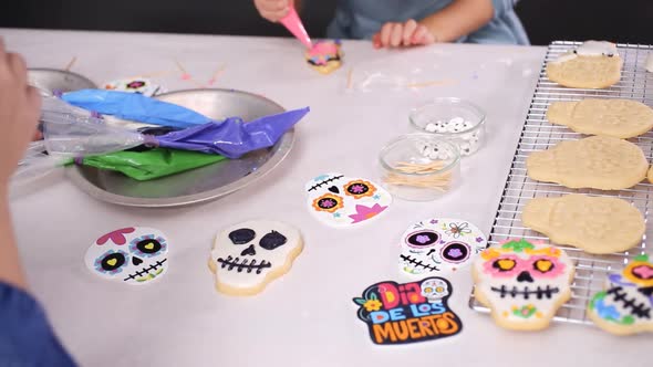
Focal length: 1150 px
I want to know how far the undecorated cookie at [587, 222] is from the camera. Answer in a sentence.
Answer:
It's roughly 92.8 cm from the lens.
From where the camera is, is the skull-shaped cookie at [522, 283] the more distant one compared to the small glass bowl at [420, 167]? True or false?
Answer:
False.
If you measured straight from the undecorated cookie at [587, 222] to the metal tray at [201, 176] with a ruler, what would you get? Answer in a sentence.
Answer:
The distance is about 37.6 cm.
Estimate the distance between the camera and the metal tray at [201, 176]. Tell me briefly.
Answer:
Roughly 110.5 cm from the viewpoint.
